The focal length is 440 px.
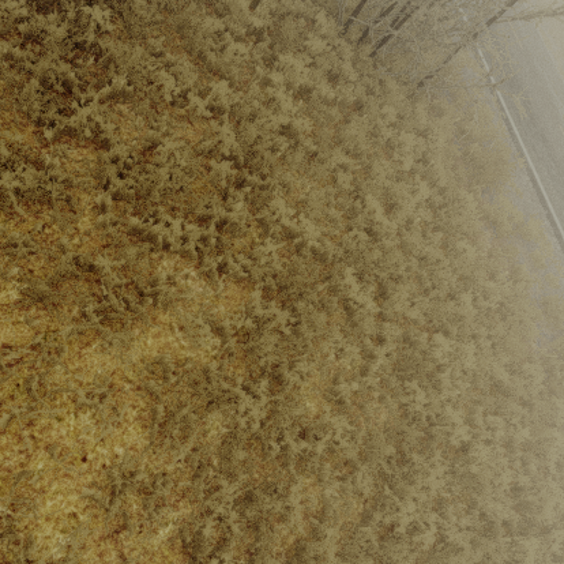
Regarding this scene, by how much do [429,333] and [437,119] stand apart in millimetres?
5555

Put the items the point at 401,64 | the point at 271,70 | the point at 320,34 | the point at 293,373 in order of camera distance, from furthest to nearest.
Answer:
the point at 401,64, the point at 320,34, the point at 271,70, the point at 293,373

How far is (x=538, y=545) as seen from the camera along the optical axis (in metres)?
7.57

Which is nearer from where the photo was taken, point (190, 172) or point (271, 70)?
point (190, 172)

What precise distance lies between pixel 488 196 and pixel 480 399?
5.33 meters

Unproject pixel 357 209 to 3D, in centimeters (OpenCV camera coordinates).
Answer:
(141, -137, 784)

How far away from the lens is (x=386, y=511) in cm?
625

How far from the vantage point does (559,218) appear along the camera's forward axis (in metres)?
12.2

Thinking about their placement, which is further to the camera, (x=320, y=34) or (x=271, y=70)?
(x=320, y=34)

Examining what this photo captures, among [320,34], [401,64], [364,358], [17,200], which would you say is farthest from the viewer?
[401,64]

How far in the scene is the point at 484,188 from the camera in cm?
1070

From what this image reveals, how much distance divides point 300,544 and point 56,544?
8.79 feet

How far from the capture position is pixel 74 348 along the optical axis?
5069mm

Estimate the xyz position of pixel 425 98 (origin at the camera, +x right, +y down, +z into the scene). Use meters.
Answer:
(3.63, -4.62, 10.24)

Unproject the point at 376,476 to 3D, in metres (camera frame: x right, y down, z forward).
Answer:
(1.41, 2.79, 6.63)

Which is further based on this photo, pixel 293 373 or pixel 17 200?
pixel 293 373

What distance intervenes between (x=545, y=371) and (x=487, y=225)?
358 cm

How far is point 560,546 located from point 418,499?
3782 millimetres

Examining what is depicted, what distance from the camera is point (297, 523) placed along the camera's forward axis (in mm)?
5813

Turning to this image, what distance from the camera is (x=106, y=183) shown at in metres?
5.60

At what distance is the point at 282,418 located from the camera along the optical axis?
571 cm

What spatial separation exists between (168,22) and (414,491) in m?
7.86

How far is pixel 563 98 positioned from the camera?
16154mm
